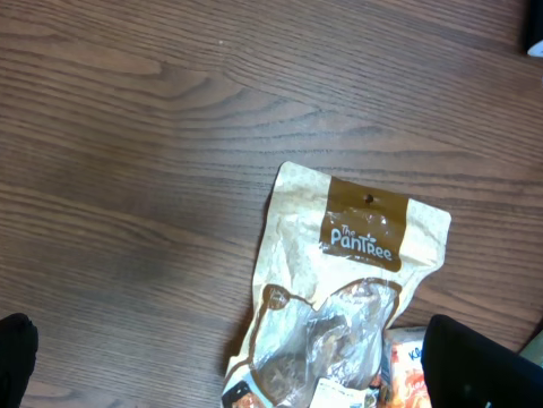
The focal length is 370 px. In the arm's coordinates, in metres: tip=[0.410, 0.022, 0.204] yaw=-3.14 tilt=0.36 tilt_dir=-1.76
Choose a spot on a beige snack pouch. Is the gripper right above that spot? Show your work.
Beige snack pouch: pixel (354, 241)
Going straight down, the gripper lands at: (205, 220)
Gap right in the picture: about 0.116 m
Gap up in the picture: about -0.013 m
Picture right, in the arm's axes = (cos(yaw), sin(yaw)) = (cos(-3.14), sin(-3.14)) = (-1.000, -0.002)
Picture up, in the arm's axes = (-sin(yaw), cos(yaw)) = (0.002, -1.000)
Move = gap right * picture right + gap up * picture up = 0.116 * (-1.000, -0.002) + (-0.013) * (0.002, -1.000) = (-0.116, 0.013) m
New position = tip + move = (0.410, 0.022) + (-0.116, 0.013) = (0.294, 0.035) m
Length of the move = sqrt((-0.116)^2 + 0.013^2) = 0.117 m
Lined up (within 0.02 m)? 0.117 >= 0.02, so no
